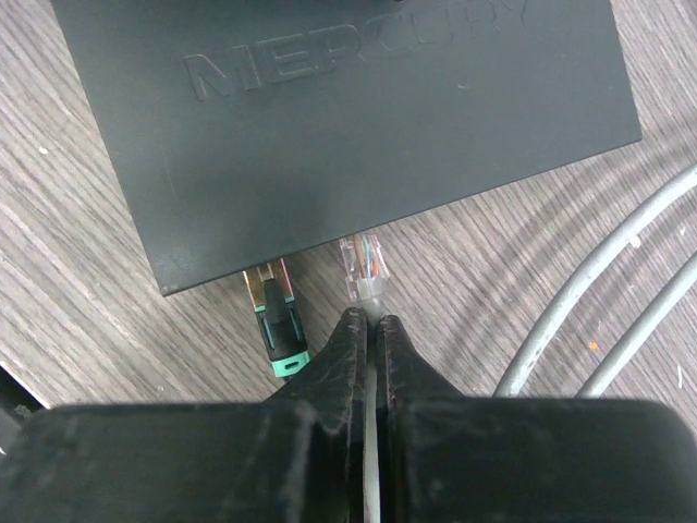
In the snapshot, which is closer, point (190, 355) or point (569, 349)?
point (190, 355)

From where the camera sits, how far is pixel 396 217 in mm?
134

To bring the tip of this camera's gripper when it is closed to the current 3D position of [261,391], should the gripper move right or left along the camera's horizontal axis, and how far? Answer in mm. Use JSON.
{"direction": "left", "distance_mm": 35}

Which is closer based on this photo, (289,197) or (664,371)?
(289,197)

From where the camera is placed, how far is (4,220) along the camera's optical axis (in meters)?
0.14

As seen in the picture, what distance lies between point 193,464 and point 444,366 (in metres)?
0.14

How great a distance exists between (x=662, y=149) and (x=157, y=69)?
18.6 cm

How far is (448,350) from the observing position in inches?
6.50

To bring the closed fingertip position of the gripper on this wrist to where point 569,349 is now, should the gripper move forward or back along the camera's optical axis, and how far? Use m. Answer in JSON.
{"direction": "forward", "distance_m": 0.027}

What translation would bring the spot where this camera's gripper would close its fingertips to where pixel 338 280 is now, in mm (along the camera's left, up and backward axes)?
(11, 14, -7)

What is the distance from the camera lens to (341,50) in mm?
128

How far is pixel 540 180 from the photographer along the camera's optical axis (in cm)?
17.1

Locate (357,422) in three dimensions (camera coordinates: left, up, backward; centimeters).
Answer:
(-0.2, -2.6, -7.5)

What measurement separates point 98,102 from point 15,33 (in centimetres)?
4.3

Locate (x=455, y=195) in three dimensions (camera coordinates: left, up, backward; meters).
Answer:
(-0.032, 0.019, -0.137)

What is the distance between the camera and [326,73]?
12.8 centimetres

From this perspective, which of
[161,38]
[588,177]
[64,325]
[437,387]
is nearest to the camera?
[437,387]

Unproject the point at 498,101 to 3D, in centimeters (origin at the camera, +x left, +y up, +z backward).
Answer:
(-4.5, 4.8, -13.9)

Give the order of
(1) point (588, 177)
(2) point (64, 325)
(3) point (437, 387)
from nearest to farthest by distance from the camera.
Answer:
(3) point (437, 387) → (2) point (64, 325) → (1) point (588, 177)

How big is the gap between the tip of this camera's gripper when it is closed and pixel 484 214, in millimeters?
58

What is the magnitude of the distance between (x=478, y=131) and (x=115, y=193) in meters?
0.11

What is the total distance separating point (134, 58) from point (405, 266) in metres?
0.10

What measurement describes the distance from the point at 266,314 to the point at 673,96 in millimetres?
183

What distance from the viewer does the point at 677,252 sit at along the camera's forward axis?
186mm

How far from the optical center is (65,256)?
0.457 feet

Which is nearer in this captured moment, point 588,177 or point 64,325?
point 64,325

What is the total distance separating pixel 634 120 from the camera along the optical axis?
5.87 inches
